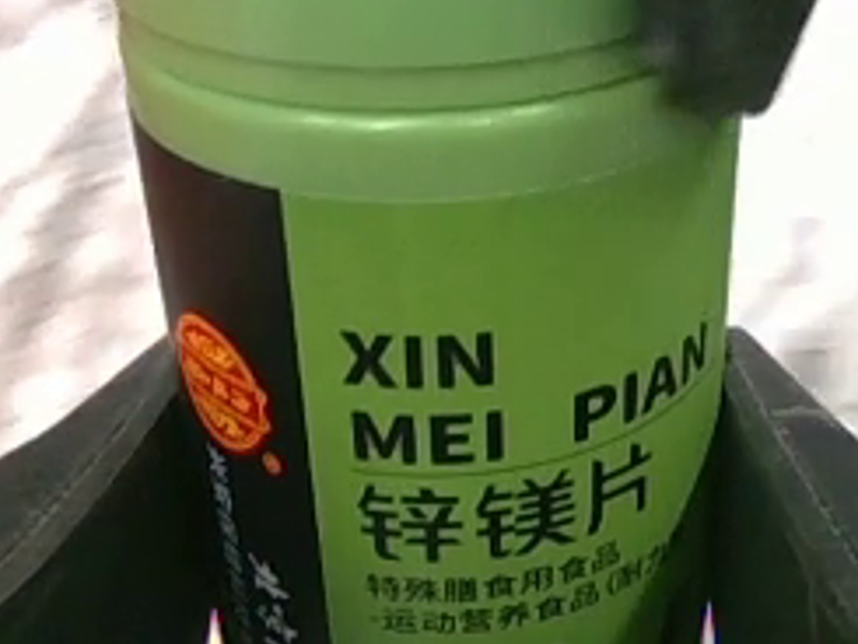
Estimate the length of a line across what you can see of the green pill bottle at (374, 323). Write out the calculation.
True size: about 4.4 cm
Endpoints: (180, 357), (726, 264)
Size in the image = sqrt((726 - 180)^2 + (357 - 264)^2) = 554 px
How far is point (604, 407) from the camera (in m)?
0.103
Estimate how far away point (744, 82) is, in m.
0.091
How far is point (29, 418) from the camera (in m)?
0.340
